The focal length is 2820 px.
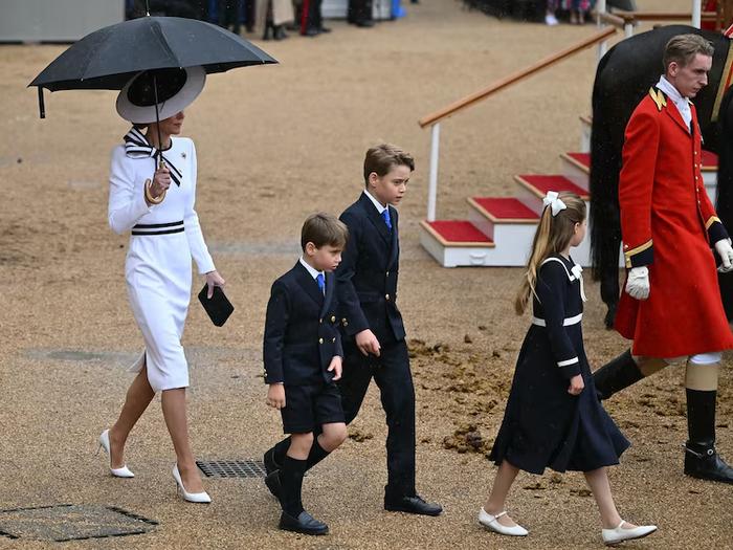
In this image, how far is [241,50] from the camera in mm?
9883

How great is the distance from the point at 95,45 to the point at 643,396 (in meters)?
4.32

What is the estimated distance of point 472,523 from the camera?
991 centimetres

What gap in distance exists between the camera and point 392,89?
32.3 meters

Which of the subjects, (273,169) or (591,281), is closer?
(591,281)

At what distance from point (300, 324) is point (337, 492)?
1.21 metres

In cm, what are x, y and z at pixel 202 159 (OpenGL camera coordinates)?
(-146, 103, -2520)

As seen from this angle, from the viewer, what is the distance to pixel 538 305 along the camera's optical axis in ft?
31.6

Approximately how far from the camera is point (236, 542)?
9.41 meters

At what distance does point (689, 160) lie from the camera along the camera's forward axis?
10.9m

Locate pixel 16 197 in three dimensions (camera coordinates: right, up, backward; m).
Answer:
(-2.71, 0.60, -21.81)

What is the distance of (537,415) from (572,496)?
1054 millimetres

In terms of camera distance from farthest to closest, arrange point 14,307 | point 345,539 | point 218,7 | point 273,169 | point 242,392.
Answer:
point 218,7
point 273,169
point 14,307
point 242,392
point 345,539

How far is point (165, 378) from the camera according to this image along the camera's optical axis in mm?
10000

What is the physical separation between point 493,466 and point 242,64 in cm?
215

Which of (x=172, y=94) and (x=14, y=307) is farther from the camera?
(x=14, y=307)

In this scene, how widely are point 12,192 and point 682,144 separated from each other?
12.0m

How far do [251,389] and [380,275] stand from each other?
3.16m

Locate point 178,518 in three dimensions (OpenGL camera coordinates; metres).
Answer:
(-0.65, -0.84, -9.81)

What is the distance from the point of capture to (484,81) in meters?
32.8

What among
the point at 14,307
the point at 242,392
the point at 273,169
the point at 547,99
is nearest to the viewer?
the point at 242,392

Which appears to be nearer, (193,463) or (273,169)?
(193,463)

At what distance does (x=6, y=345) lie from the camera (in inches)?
564
